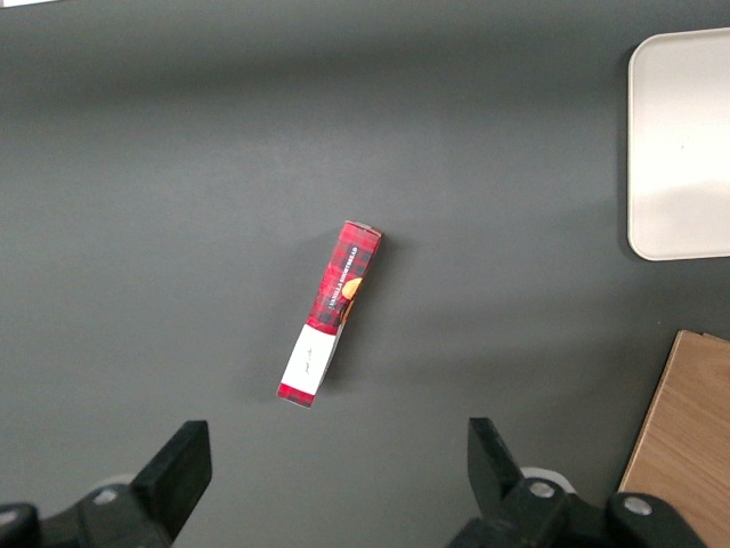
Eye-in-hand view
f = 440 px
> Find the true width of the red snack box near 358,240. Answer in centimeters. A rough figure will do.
4 centimeters
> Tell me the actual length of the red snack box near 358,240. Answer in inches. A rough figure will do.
8 inches
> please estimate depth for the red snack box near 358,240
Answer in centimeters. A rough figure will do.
47 centimeters
